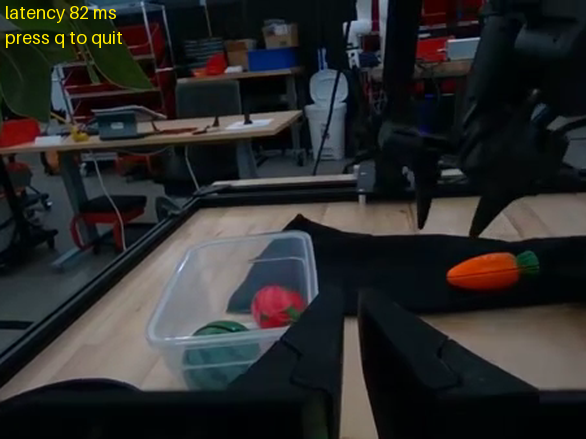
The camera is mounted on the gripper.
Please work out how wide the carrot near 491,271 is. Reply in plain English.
I'd say 3.9 cm.
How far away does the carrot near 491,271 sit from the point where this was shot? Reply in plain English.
44.1 cm or so.
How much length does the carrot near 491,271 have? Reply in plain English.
9.3 cm end to end.
